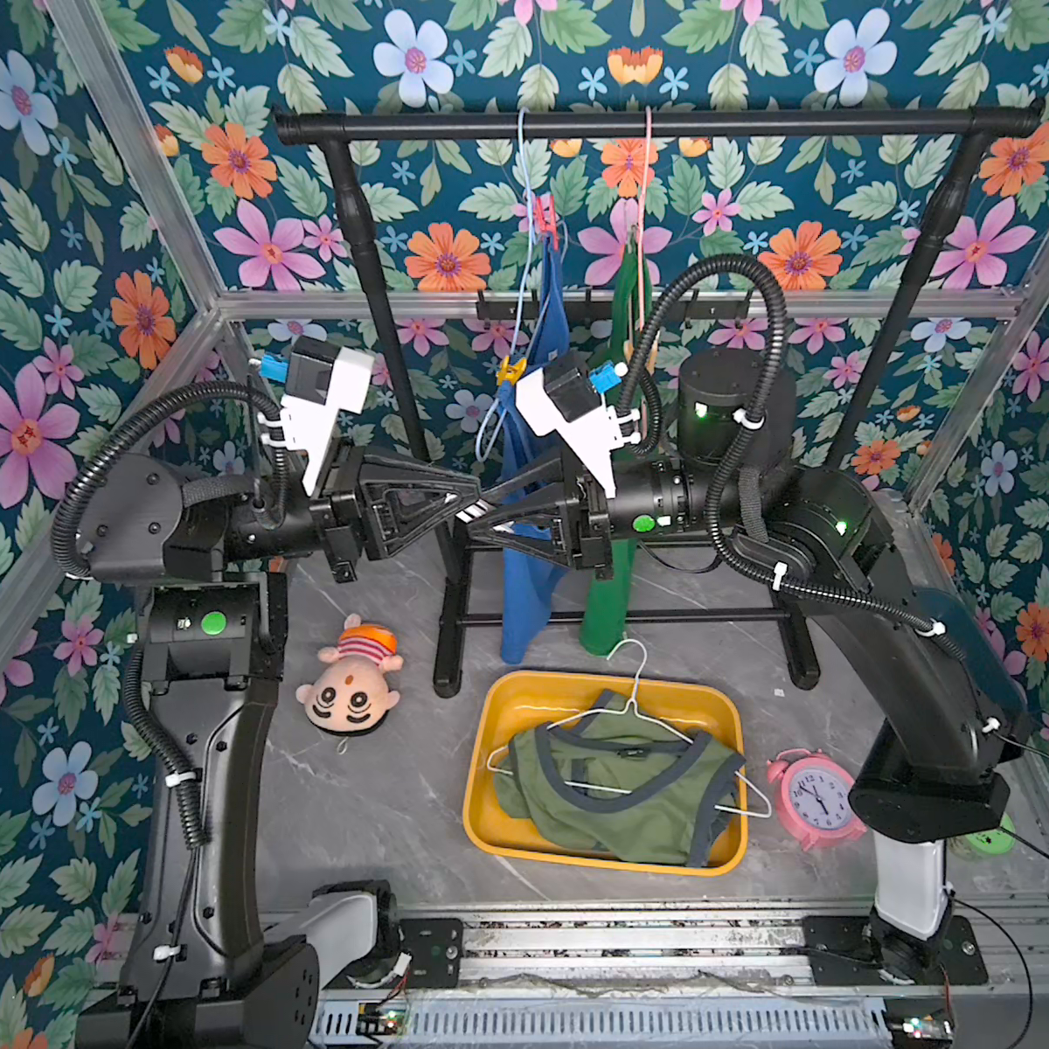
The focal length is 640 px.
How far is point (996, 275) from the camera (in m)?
0.933
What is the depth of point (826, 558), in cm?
39.5
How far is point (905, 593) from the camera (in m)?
0.429
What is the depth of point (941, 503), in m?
1.207
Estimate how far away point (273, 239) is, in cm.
88.5
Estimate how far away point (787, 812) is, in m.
0.823
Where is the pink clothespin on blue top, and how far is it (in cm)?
(545, 206), 85.4 cm
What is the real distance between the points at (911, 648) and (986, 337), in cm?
83.0
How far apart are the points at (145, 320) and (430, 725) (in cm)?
66.1
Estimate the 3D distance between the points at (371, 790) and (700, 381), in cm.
74.5
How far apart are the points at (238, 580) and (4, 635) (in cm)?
36.3
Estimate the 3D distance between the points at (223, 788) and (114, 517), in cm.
17.3
